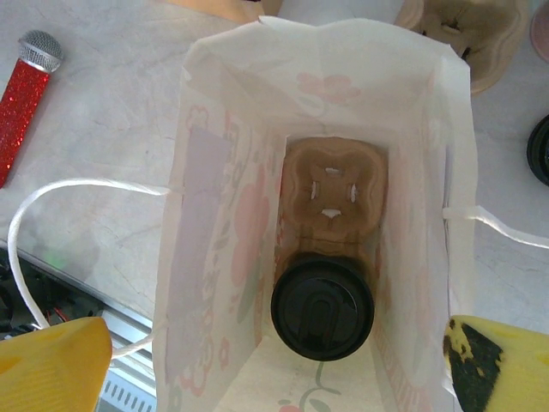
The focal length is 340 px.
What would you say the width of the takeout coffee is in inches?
roughly 3.4 in
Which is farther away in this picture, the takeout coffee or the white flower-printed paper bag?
the takeout coffee
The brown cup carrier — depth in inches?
roughly 15.1 in
